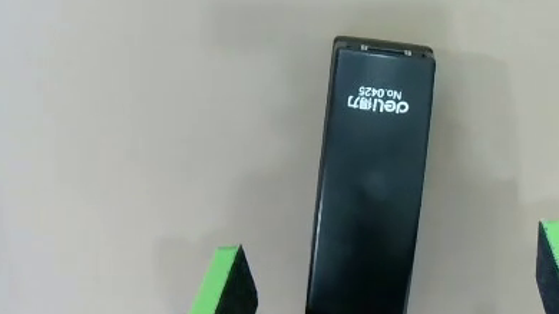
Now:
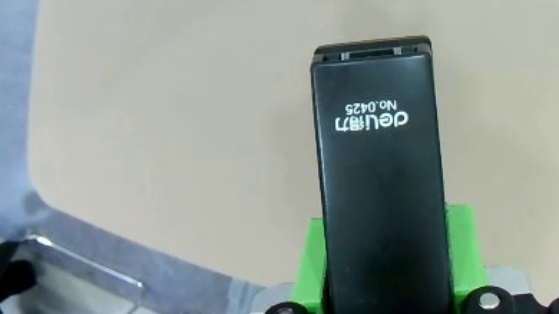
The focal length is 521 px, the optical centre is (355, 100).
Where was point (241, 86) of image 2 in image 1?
[79, 80]
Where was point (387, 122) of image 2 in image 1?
moved
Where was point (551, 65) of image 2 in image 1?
out of view
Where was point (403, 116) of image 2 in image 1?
moved
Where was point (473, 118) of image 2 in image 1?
out of view
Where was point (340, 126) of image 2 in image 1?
moved
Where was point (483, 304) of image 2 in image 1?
on the gripper
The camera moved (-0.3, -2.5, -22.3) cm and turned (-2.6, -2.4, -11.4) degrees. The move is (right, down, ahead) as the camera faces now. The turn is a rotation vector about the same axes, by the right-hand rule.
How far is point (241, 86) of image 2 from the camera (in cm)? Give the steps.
Match in image 1: (79, 80)
Lens distortion: too large to triangulate
Depth by eye ≈ 40.4 cm
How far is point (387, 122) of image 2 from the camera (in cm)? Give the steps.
Match in image 1: it moved, so can't triangulate
Depth by eye ≈ 11.5 cm
